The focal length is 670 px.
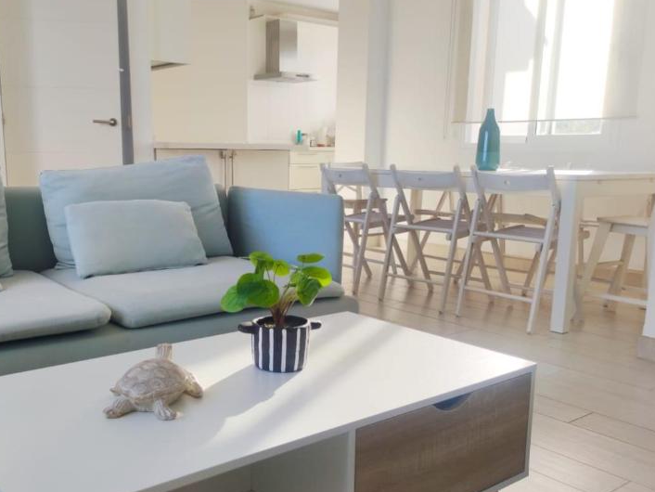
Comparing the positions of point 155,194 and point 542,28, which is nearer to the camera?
point 155,194

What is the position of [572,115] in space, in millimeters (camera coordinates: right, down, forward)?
(1686, -893, 4889)

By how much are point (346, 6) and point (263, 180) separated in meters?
2.17

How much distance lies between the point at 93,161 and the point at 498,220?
2549mm

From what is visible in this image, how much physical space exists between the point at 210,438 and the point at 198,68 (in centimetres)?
709

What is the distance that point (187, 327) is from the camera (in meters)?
2.03

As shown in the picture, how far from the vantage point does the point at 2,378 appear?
129 centimetres

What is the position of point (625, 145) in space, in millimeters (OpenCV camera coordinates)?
(1931, -647, 4618)

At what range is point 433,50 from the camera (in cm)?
570

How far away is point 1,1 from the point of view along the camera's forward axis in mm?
3936

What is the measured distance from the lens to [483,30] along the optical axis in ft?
17.8

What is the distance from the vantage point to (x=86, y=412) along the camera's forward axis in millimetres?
1116

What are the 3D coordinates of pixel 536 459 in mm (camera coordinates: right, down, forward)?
(579, 596, 1894)

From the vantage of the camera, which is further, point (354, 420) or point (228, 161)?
point (228, 161)

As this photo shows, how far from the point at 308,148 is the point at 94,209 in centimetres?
536

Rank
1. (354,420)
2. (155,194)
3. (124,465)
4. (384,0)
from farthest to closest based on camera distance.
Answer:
(384,0) > (155,194) > (354,420) > (124,465)

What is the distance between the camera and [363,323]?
179 centimetres

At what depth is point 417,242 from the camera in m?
4.22

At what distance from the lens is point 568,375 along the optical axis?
267cm

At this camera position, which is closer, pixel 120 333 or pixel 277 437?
pixel 277 437

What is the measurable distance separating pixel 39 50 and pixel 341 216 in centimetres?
259

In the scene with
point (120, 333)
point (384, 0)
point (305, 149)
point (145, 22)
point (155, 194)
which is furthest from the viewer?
point (305, 149)

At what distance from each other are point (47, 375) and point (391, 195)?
5.16 meters
